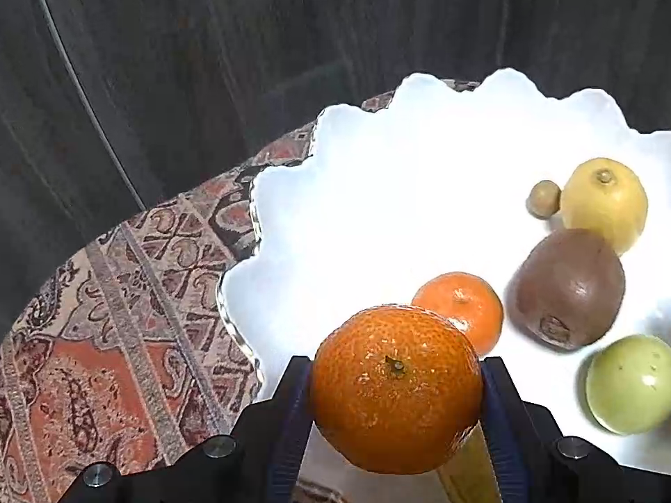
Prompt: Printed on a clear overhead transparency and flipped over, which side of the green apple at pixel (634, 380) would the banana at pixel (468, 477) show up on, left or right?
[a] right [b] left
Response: a

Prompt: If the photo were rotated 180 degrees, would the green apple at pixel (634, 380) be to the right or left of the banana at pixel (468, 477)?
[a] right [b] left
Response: b

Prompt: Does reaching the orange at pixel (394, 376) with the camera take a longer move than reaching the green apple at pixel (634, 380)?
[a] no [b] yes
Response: a

